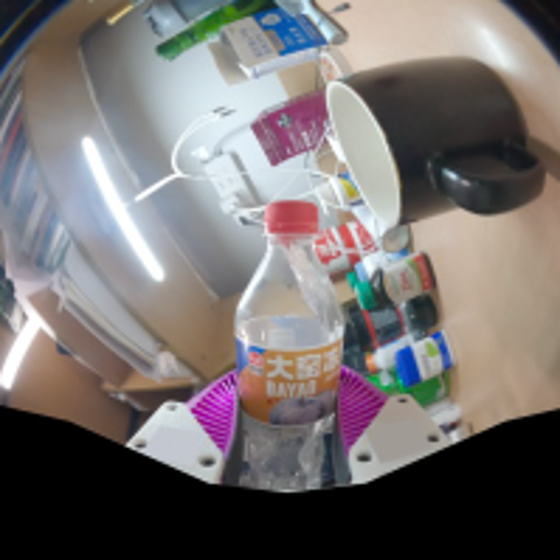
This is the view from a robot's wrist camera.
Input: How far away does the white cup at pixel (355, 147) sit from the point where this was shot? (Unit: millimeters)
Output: The depth is 129 millimeters.
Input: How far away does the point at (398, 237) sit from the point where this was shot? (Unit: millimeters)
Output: The depth is 345 millimeters.
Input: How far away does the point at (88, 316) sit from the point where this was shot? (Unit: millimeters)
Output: The depth is 249 millimeters.
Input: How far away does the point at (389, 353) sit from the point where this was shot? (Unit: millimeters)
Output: The depth is 405 millimeters.
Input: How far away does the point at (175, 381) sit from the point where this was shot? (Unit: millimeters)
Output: The depth is 521 millimeters.
